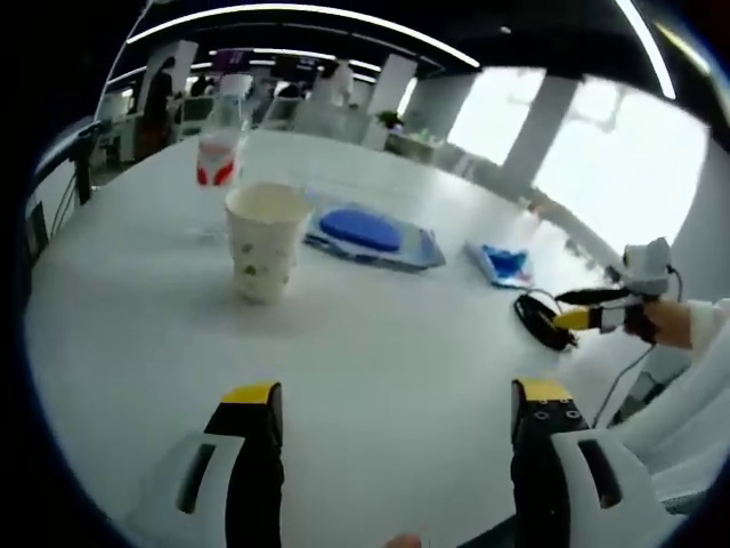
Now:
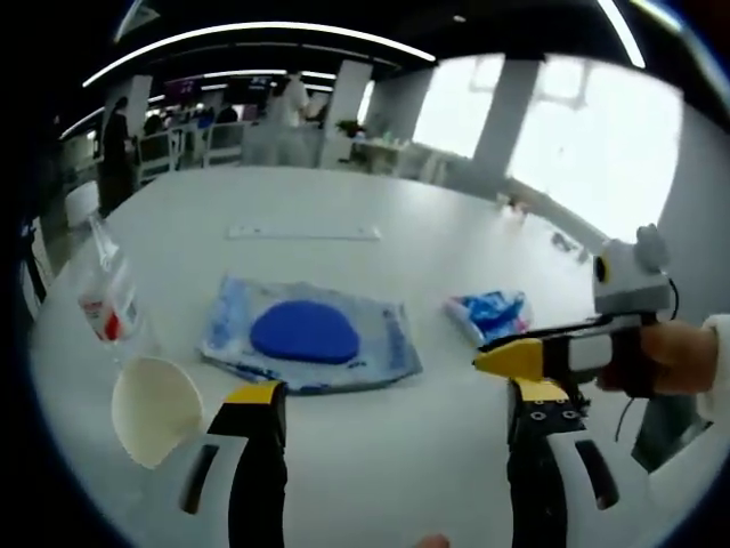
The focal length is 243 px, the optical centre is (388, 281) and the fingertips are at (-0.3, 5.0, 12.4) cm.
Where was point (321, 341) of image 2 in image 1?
[372, 234]
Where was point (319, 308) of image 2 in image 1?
[372, 217]
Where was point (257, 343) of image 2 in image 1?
[324, 227]
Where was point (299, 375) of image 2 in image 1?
[354, 248]
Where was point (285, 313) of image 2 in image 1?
[346, 214]
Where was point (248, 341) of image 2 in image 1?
[318, 226]
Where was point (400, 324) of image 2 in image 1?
[431, 239]
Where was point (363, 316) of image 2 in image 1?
[404, 228]
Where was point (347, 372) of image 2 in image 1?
[389, 255]
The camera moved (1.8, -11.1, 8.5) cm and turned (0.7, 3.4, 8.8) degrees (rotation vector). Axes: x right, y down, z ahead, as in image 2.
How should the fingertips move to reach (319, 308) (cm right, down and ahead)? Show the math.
In image 1: (372, 217)
Lens distortion: small
Without the rotation = (372, 217) rotated by (-0.7, -3.4, -8.8) degrees = (348, 224)
Disparity in y = 224 - 308 = -84 px
Pixels from centre = 224 - 281 = -57 px
Depth = (focal length * move down - pixels from centre * move ahead) / disparity = (243 * (-11.1) - (-57) * 8.5) / (-84) = (-2697.3 - (-484.5)) / (-84) = -2212.8 / (-84) = 26.3 cm
Right of the camera: about -7.7 cm
Down from the camera: about 3.1 cm
Offset = (right, down, depth) - fingertips = (-7.7, 3.1, 26.3) - (-0.3, 5.0, 12.4) = (-7.4, -1.9, 13.9) cm
Would closing now pinch that exact spot? no
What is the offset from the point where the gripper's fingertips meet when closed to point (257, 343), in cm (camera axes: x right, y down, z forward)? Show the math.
In image 1: (324, 227)
Lens distortion: too large to triangulate
Depth: about 20.1 cm
Right of the camera: about -12.5 cm
Down from the camera: about 5.9 cm
Offset = (right, down, depth) - fingertips = (-12.5, 5.9, 20.1) - (-0.3, 5.0, 12.4) = (-12.2, 0.9, 7.7) cm
Would closing now pinch that exact spot? no
